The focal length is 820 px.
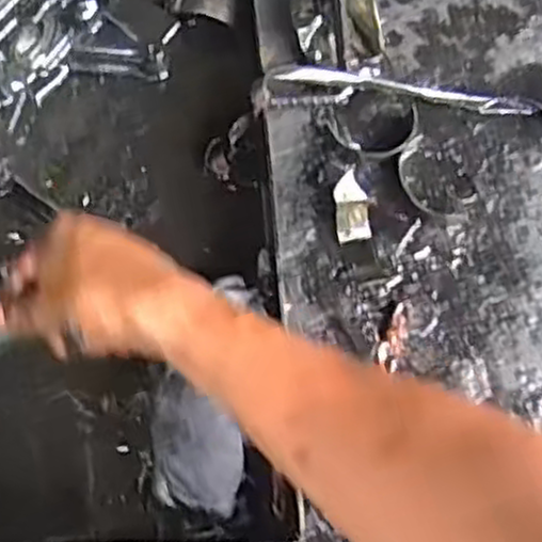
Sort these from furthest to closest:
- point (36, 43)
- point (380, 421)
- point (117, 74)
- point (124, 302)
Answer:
point (117, 74) > point (36, 43) > point (124, 302) > point (380, 421)

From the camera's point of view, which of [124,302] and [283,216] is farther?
[283,216]

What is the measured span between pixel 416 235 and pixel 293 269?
0.318 ft

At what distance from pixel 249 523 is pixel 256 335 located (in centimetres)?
21.3

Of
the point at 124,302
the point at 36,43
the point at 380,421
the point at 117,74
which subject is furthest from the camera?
the point at 117,74

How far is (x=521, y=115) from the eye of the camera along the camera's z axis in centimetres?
66.7

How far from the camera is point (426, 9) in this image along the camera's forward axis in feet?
2.27

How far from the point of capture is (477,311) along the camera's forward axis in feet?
2.01

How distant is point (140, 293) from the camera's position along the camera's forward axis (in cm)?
39.4

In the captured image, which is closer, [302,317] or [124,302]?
[124,302]

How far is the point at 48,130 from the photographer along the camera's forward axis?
0.67 metres

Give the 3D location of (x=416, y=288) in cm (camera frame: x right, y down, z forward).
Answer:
(10.6, 1.1, 61.4)

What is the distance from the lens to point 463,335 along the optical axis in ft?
1.99

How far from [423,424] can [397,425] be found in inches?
0.40

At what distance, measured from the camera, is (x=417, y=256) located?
24.56 inches

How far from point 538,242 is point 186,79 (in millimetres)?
310

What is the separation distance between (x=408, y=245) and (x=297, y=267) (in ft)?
0.28

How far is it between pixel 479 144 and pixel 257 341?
359mm

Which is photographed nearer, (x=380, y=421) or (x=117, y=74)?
(x=380, y=421)

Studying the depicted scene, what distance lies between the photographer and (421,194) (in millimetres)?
640

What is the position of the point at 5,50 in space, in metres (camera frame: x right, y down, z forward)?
(-0.185, -0.153, 0.548)

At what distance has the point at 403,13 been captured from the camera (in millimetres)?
687

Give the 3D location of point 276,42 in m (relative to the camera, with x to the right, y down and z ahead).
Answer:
(0.005, -0.195, 0.685)
